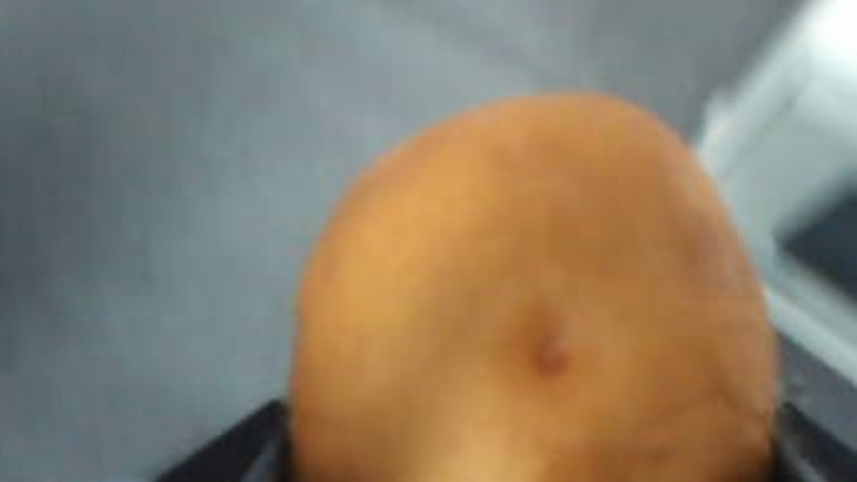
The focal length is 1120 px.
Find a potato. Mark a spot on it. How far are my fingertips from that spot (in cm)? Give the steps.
Where the fingertips would meet: pixel (537, 428), depth ~ 13.4 cm
Potato: pixel (532, 396), depth ~ 10.2 cm
Ahead = object depth - fingertip depth = 10.2 - 13.4 = -3.2 cm
Right of the fingertips ~ 0.0 cm
Down from the fingertips ~ -0.9 cm
Straight-line distance = sqrt(ahead**2 + right**2 + down**2) = sqrt((-3.2)**2 + 0.0**2 + (-0.9)**2) = 3.3 cm
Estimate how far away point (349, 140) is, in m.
0.47
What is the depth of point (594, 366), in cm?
10.4
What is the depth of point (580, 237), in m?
0.11
